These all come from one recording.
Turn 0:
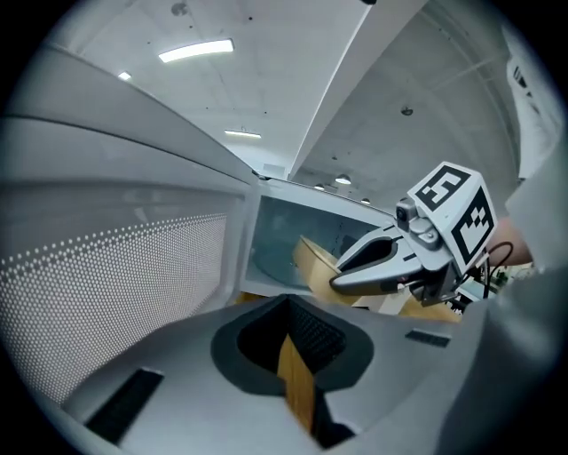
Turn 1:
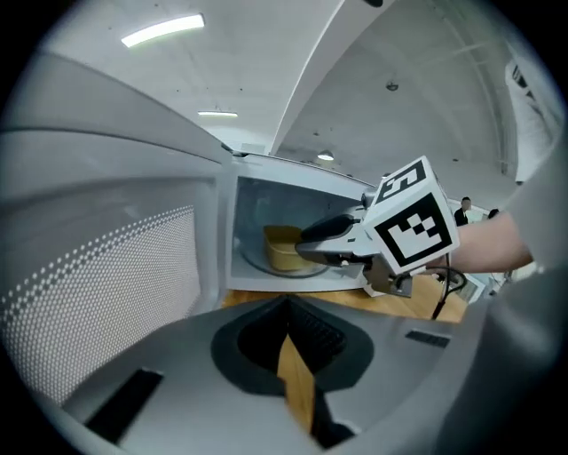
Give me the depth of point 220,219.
6.1 inches

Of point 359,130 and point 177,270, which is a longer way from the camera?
point 359,130

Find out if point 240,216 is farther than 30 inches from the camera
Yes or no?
no

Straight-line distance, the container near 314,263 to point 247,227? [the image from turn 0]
4.7 inches

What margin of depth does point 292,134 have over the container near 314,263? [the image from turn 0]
141.0 inches

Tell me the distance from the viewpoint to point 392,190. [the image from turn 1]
3.7 inches

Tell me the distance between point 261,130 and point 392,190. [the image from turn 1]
192.4 inches

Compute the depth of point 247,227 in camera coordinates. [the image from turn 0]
8.4 inches

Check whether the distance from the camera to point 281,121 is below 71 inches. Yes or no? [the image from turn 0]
no

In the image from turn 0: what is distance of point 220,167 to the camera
3.9 inches

